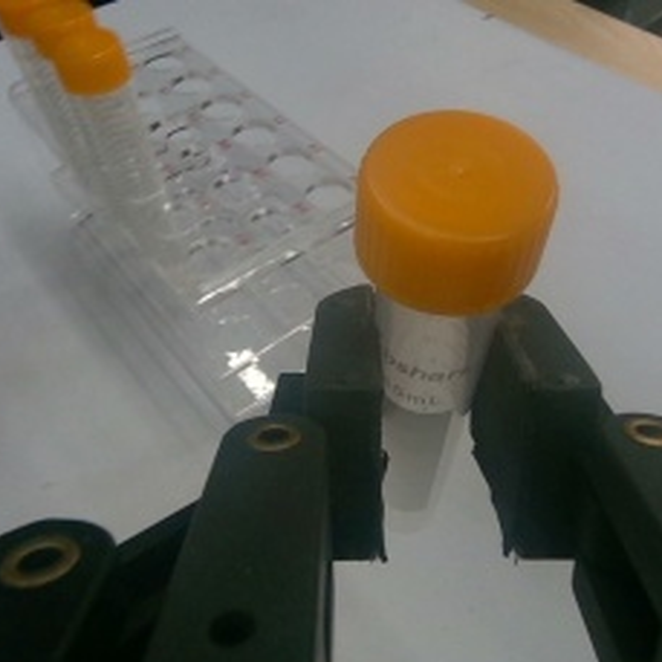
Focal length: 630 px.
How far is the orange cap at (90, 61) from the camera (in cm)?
18.3
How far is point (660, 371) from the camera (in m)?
0.26
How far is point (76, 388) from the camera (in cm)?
25.4
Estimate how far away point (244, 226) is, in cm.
21.0
